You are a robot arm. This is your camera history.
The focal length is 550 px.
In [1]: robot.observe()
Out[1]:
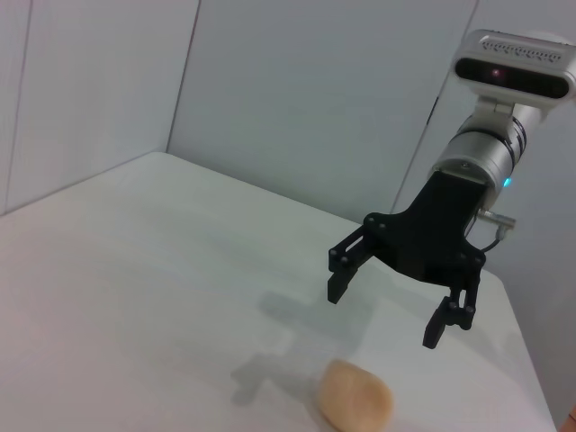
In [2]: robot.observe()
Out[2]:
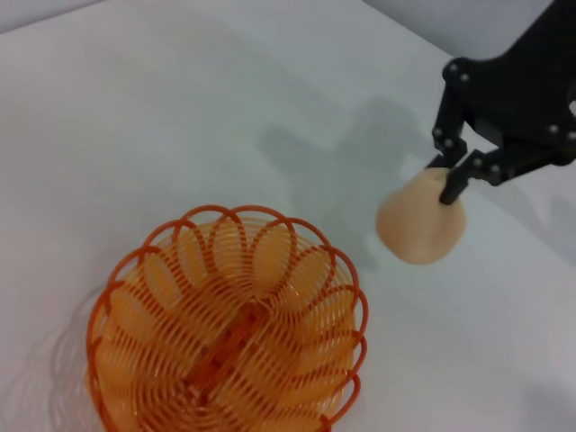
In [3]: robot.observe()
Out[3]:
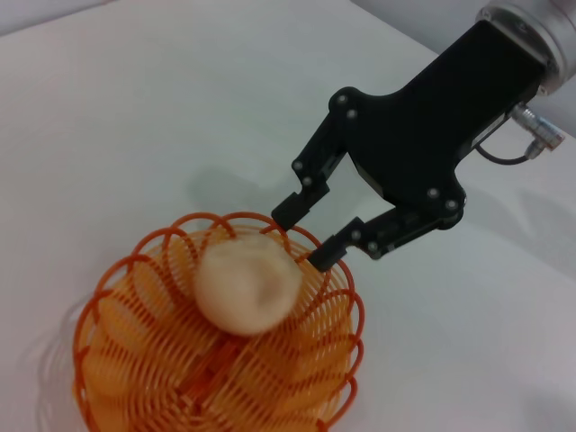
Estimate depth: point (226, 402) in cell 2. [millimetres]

285 millimetres

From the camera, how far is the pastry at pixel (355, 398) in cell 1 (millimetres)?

453 millimetres

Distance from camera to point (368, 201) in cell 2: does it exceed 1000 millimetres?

no

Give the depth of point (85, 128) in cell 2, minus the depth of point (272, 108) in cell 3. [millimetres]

-130 millimetres

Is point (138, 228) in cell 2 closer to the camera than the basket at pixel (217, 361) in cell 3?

no

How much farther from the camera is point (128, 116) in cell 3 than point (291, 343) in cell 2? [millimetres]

115 millimetres

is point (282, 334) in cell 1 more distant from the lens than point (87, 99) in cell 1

no

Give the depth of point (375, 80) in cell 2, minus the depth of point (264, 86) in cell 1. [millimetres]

-238 millimetres

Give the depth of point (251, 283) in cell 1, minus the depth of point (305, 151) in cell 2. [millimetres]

104 millimetres

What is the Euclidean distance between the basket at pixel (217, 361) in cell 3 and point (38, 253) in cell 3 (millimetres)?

126 millimetres

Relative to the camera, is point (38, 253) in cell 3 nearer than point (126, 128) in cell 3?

yes

